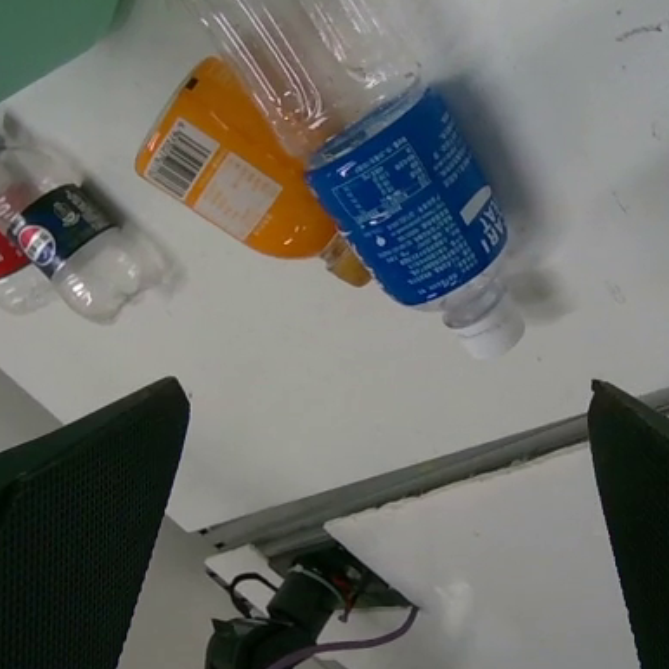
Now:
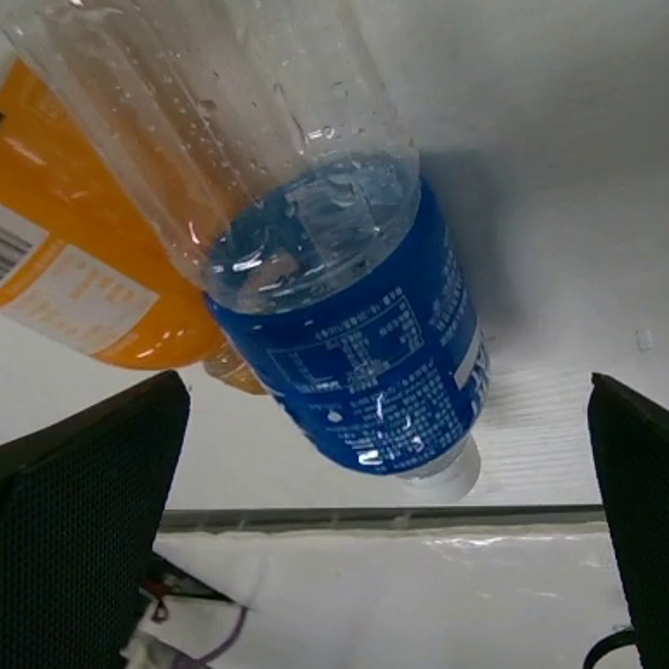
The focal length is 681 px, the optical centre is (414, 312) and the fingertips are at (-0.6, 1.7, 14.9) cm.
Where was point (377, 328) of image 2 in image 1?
[393, 164]
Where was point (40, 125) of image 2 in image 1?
[217, 85]
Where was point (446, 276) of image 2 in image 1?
[443, 139]
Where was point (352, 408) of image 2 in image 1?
[389, 231]
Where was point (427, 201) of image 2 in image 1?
[430, 96]
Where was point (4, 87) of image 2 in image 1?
[200, 68]
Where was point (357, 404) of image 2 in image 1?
[392, 227]
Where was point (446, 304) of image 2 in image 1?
[447, 160]
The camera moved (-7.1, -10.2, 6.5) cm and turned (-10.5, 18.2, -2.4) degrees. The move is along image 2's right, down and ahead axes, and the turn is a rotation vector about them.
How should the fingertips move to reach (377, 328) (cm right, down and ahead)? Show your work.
Same point in image 1: (393, 164)
Lens distortion: small
With the camera's turn undone = (393, 164) rotated by (10.5, -18.2, 2.4) degrees = (168, 5)
Disparity in y = 5 − 328 = -323 px
Pixels from centre = 5 − 312 = -307 px
Depth = (focal length × move down − pixels from centre × move ahead) ÷ disparity = (681 × (-10.2) − (-307) × 6.5) ÷ (-323) = (-6946.2 − (-1995.5)) ÷ (-323) = -4950.7 ÷ (-323) = 15.3 cm
Right of the camera = (x − centre x) × depth ÷ focal length = (377 − 414) × 15.3 ÷ 681 = -0.8 cm
Down from the camera = (y − centre y) × depth ÷ focal length = (328 − 312) × 15.3 ÷ 681 = 0.4 cm
Offset = (right, down, depth) − fingertips = (-0.8, 0.4, 15.3) − (-0.6, 1.7, 14.9) = (-0.2, -1.3, 0.4) cm
Between the fingers? maybe
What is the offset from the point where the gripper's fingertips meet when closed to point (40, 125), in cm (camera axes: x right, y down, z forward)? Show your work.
Same point in image 1: (217, 85)
Lens distortion: small
With the camera's turn undone = (217, 85) rotated by (10.5, -18.2, 2.4) degrees = (-70, -136)
Disparity in y = -136 − 125 = -261 px
Pixels from centre = -136 − 312 = -448 px
Depth = (focal length × move down − pixels from centre × move ahead) ÷ disparity = (681 × (-10.2) − (-448) × 6.5) ÷ (-261) = (-6946.2 − (-2912)) ÷ (-261) = -4034.2 ÷ (-261) = 15.5 cm
Right of the camera = (x − centre x) × depth ÷ focal length = (40 − 414) × 15.5 ÷ 681 = -8.5 cm
Down from the camera = (y − centre y) × depth ÷ focal length = (125 − 312) × 15.5 ÷ 681 = -4.3 cm
Offset = (right, down, depth) − fingertips = (-8.5, -4.3, 15.5) − (-0.6, 1.7, 14.9) = (-7.9, -6.0, 0.6) cm
Between the fingers? no
